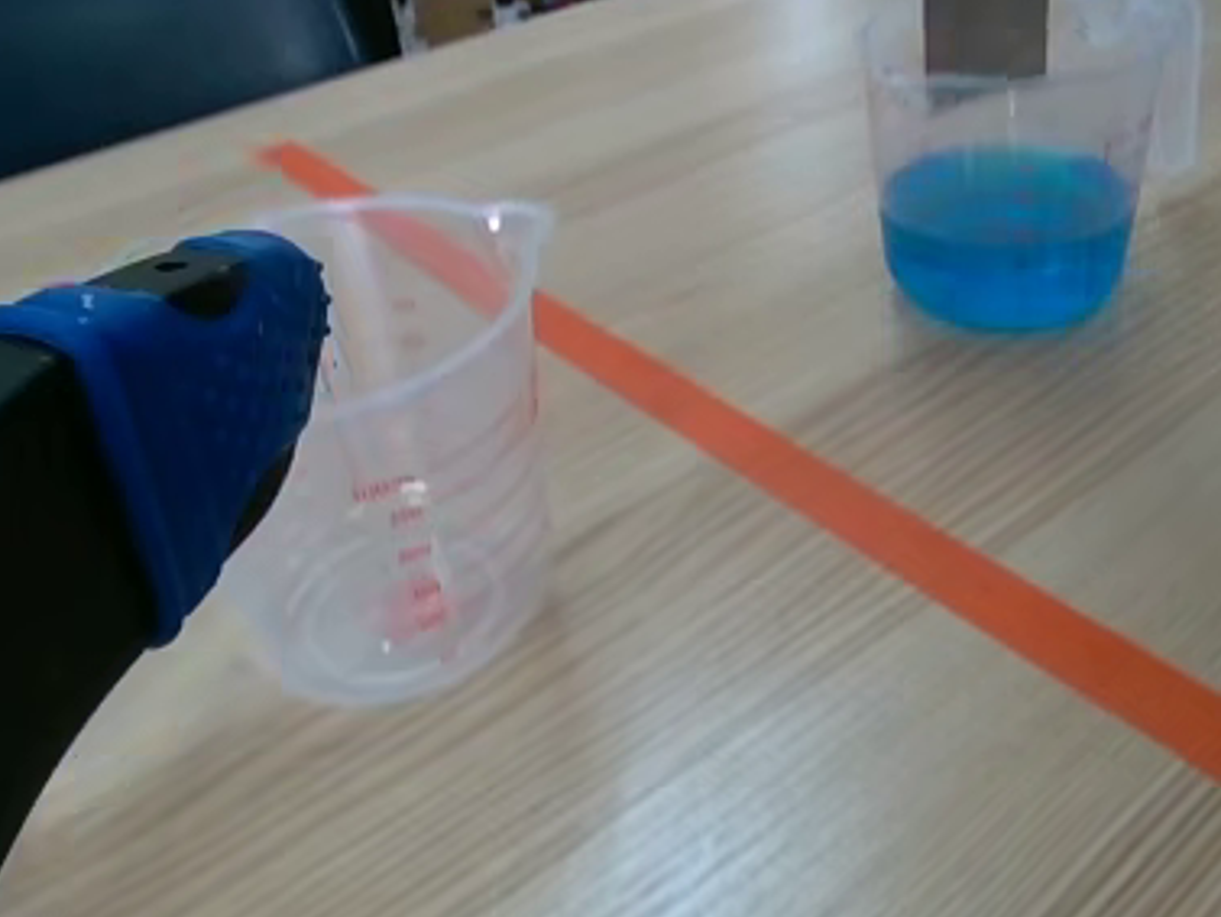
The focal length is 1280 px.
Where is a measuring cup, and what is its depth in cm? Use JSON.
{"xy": [390, 571], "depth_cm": 25.0}
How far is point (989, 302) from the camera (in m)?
0.383
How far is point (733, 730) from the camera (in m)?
0.264
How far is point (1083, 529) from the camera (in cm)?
31.1
